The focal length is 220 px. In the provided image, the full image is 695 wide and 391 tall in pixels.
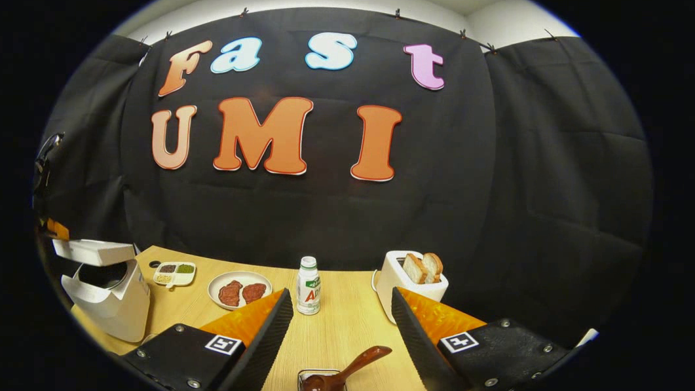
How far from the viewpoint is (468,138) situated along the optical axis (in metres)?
0.78

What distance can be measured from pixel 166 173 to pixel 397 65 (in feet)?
3.59

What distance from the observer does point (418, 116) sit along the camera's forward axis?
74.5 centimetres

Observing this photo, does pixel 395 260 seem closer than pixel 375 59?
Yes

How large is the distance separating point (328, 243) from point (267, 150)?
45.8 cm

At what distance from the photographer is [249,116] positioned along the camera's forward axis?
2.156ft

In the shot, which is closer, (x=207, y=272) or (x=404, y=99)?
(x=207, y=272)

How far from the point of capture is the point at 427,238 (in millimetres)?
830

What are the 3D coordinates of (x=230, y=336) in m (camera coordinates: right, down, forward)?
(-0.056, 0.078, 0.068)

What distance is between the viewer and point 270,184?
72.2 centimetres

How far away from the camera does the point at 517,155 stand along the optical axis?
0.67m

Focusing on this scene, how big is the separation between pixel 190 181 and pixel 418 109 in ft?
3.16

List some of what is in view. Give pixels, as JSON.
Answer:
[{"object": "wooden spoon", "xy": [338, 378]}, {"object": "white rice cooker", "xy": [105, 285]}]

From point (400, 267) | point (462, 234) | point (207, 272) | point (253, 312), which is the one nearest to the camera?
point (253, 312)

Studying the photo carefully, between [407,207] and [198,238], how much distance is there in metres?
0.89

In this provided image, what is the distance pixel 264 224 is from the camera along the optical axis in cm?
74.6

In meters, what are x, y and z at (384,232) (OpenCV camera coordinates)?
(0.144, 0.162, 0.803)

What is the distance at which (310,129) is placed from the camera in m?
0.71
